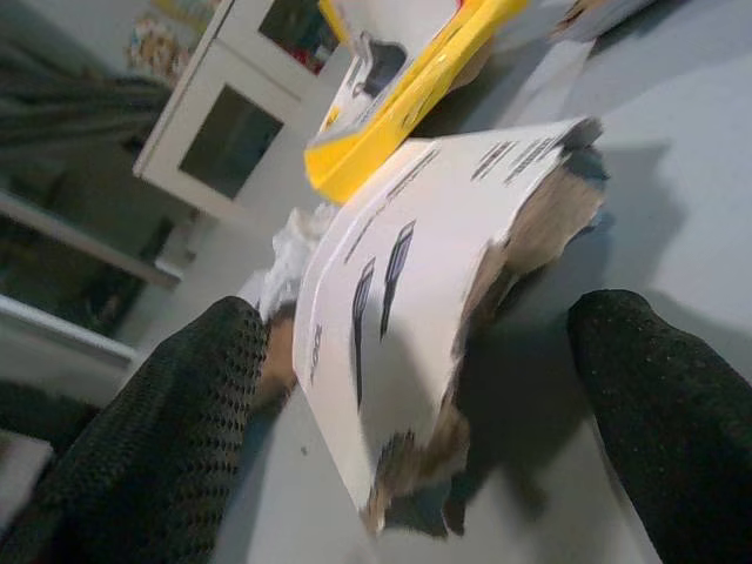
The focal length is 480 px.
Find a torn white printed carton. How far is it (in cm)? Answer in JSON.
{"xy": [435, 295], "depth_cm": 8.9}
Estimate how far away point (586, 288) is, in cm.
10.7
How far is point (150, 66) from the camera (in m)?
1.184
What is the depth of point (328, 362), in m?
0.138
